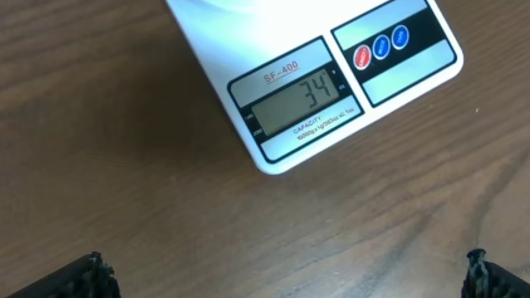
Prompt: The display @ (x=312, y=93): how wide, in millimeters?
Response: 20 mm.

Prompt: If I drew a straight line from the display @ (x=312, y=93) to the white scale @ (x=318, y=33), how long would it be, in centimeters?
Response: 3.8 cm.

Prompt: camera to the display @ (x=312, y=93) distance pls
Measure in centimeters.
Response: 24.9 cm.

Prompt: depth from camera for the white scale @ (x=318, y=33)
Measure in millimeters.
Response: 252 mm.

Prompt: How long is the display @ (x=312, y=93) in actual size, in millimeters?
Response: 51 mm.

